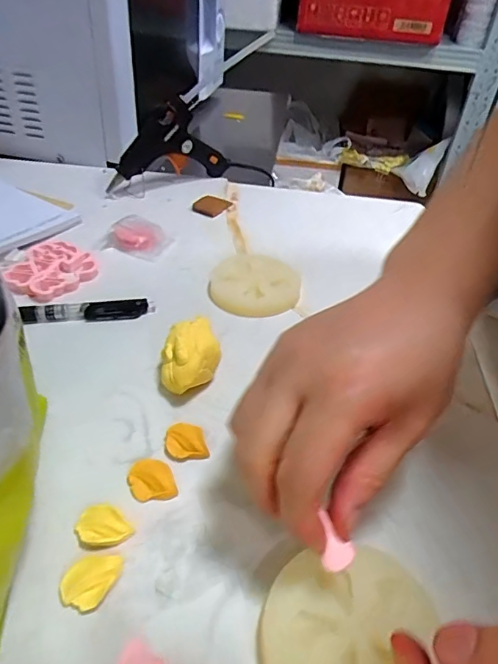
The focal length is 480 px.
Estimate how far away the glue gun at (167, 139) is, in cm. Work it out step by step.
Edges: (115, 166), (229, 166)
Real span ≈ 12.8 cm
Span in the image = 229 - 115 = 114 px
Distance from the camera = focal length * real span / span in the image = 480 * 12.8 / 114 = 53.9 cm
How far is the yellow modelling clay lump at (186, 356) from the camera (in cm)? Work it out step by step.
Edges: (185, 320), (185, 395)
Real span ≈ 5.2 cm
Span in the image = 395 - 320 = 75 px
Distance from the camera = focal length * real span / span in the image = 480 * 5.2 / 75 = 33.3 cm
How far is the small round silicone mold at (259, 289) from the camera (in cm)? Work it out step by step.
Edges: (207, 287), (301, 286)
Real span ≈ 8.3 cm
Span in the image = sqrt((301 - 207)^2 + (287 - 286)^2) = 94 px
Distance from the camera = focal length * real span / span in the image = 480 * 8.3 / 94 = 42.4 cm
